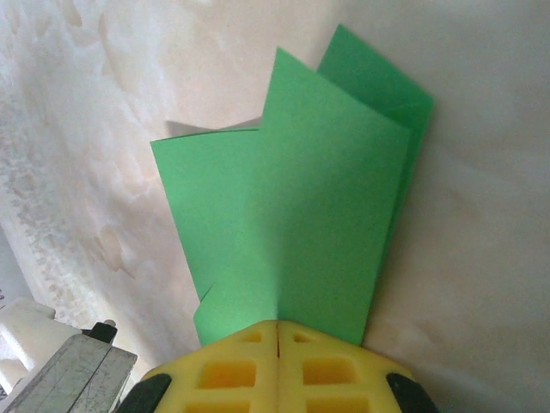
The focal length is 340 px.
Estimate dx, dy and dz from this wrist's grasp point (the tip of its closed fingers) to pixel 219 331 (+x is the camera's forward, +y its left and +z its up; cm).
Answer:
(1.6, 1.9, -0.4)

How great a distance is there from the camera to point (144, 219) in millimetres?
133

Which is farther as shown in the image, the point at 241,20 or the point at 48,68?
the point at 48,68

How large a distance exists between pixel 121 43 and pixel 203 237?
63 millimetres

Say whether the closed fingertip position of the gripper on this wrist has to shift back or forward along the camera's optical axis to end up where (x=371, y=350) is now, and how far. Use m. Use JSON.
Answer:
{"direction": "back", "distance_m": 0.020}

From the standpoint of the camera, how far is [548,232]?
0.143 feet

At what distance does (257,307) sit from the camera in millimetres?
90

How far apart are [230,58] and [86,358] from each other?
0.325ft

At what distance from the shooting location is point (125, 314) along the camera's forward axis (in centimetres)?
20.2

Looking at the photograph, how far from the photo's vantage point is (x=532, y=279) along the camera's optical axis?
4.7 cm

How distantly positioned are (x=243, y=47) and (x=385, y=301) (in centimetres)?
5.8

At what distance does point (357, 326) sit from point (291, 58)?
0.178 ft

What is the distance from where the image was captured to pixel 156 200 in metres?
0.119

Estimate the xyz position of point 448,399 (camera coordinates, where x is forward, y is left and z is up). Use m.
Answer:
(0.063, -0.033, -0.036)

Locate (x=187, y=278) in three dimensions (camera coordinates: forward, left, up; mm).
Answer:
(124, 32, -25)

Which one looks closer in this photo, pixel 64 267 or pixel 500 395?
pixel 500 395

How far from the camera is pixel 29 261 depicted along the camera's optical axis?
1.479ft

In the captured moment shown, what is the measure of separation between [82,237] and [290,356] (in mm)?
188

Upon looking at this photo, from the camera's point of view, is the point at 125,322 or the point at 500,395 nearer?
the point at 500,395

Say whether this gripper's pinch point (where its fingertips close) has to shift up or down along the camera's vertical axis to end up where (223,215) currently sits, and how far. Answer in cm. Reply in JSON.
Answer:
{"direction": "up", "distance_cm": 3.4}

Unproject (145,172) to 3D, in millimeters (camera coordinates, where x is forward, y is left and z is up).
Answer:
(118, 45, 13)

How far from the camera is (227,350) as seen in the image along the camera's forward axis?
2.88 inches

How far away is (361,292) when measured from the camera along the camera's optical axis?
0.215 feet

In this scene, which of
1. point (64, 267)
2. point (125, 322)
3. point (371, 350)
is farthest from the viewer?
point (64, 267)

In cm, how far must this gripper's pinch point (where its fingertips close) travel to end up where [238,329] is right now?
1.4

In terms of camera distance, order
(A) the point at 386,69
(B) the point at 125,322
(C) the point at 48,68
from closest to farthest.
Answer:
(A) the point at 386,69
(C) the point at 48,68
(B) the point at 125,322
